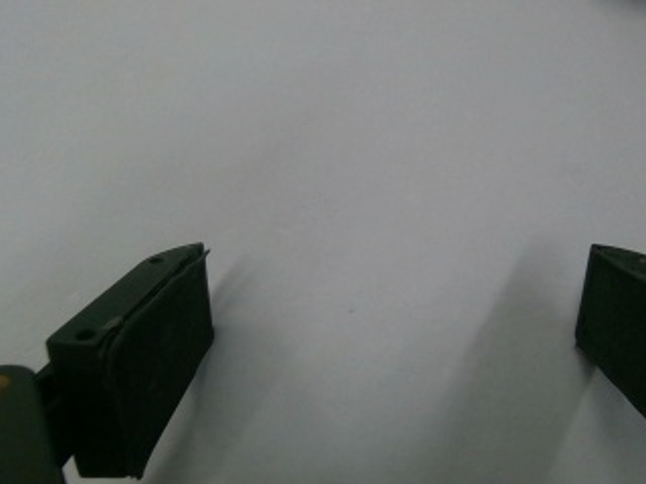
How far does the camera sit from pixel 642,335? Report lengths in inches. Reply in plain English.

Looks like 2.7 inches.

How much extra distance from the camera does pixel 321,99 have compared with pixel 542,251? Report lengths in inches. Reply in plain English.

My estimate is 0.9 inches.

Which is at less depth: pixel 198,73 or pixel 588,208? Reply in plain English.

That would be pixel 588,208.

